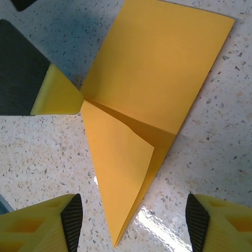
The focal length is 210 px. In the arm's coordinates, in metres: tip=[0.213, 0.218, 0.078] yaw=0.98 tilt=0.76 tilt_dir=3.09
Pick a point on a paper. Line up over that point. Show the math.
Paper: pixel (151, 78)
Spot straight below the gripper: (175, 188)
Error right in the image ~ -0.014 m
Error up in the image ~ 0.089 m
Image right, in the arm's axes = (cos(yaw), sin(yaw)) = (cos(0.98), sin(0.98)) = (0.557, 0.830)
Image up, in the arm's axes = (-sin(yaw), cos(yaw)) = (-0.830, 0.557)
Move = error right * image right + error up * image up = -0.014 * (0.557, 0.830) + 0.089 * (-0.830, 0.557) = (-0.082, 0.038) m
New position = tip + move = (0.213, 0.218) + (-0.082, 0.038) = (0.131, 0.256) m
Length of the move = sqrt((-0.082)**2 + 0.038**2) = 0.090 m
Lined up to begin with (within 0.02 m)? 0.090 >= 0.02, so no
